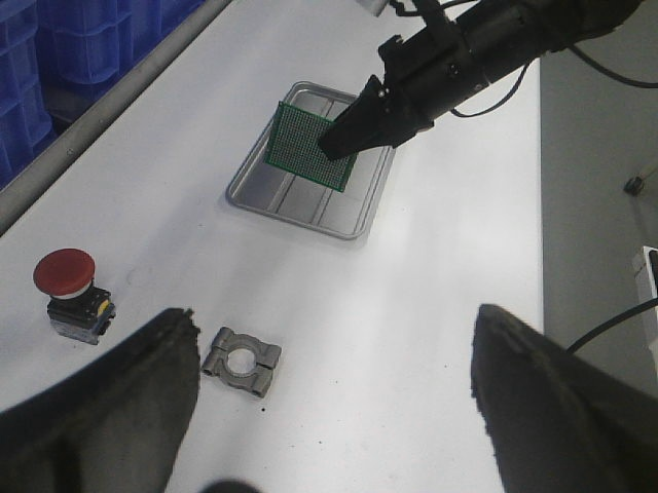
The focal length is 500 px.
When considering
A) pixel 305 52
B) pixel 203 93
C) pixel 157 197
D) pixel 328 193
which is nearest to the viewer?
pixel 157 197

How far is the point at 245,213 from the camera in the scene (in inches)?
19.99

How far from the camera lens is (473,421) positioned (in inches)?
15.53

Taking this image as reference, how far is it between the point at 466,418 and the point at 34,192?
0.435 m

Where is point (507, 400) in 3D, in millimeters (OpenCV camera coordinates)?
(33, 33, 95)

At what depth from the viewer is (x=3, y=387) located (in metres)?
0.361

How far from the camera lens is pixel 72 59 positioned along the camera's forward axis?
51.5 centimetres

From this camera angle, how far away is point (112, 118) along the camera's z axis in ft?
1.872

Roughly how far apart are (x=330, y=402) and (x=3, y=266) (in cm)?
29.6

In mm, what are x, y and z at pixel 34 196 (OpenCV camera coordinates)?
(-281, -26, 484)

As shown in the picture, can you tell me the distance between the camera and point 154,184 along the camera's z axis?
516 mm

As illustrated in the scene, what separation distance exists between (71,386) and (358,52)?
28.74 inches

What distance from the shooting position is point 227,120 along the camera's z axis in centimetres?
60.1

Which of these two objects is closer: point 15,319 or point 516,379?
point 516,379

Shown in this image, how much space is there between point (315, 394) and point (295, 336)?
0.053m

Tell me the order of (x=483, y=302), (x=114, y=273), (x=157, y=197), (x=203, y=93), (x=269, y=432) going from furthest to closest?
1. (x=203, y=93)
2. (x=157, y=197)
3. (x=483, y=302)
4. (x=114, y=273)
5. (x=269, y=432)

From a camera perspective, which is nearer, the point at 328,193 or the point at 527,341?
the point at 527,341

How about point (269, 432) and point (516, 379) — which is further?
point (269, 432)

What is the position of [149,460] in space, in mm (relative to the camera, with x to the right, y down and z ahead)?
(-32, 42, 90)

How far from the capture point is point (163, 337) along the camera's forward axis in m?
0.095

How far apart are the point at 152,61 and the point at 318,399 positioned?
0.453 m

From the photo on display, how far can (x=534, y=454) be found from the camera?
86mm

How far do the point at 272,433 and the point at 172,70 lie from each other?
1.568 feet
